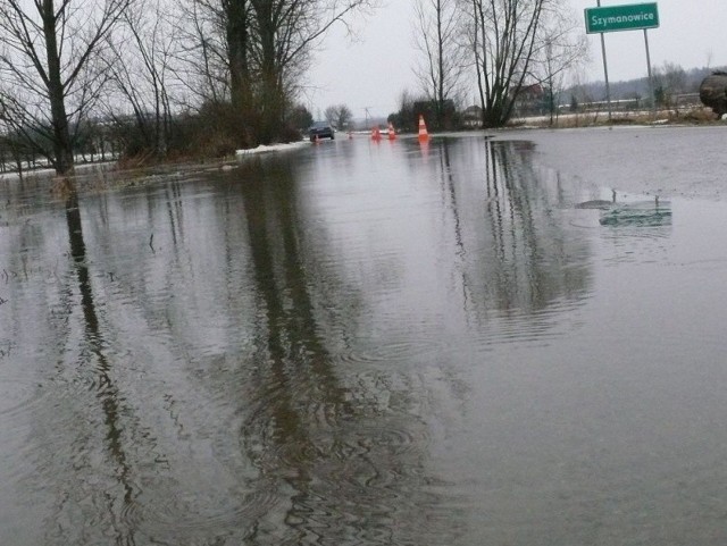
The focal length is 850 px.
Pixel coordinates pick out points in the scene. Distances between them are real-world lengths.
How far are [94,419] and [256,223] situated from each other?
6092mm

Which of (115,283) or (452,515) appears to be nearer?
(452,515)

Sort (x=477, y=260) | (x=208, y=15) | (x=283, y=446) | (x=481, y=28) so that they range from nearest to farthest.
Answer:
1. (x=283, y=446)
2. (x=477, y=260)
3. (x=208, y=15)
4. (x=481, y=28)

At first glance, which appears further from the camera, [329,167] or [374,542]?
[329,167]

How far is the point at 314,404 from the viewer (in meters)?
3.49

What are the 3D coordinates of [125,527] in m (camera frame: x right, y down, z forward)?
(-0.72, 0.77, 2.56)

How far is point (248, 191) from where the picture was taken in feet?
45.8

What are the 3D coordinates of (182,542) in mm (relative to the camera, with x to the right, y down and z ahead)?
(-521, 774, 2441)

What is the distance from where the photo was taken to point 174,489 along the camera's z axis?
278 cm

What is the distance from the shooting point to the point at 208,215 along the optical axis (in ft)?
35.1

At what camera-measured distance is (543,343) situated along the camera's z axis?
4043 mm

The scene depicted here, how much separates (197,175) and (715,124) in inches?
564

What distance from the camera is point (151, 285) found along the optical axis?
6.24 meters

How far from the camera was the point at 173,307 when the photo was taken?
546 cm

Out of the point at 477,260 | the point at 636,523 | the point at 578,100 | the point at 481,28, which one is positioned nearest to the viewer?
the point at 636,523

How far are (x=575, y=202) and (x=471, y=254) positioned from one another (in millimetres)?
3028

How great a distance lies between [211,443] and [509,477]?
3.69 feet

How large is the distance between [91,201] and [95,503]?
13.1m

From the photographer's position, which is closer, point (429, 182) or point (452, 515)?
point (452, 515)

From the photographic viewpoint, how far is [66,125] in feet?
70.9

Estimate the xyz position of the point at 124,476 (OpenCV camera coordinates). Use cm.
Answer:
(-82, 70, 293)

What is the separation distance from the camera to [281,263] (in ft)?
22.3

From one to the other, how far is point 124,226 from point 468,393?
7.84m
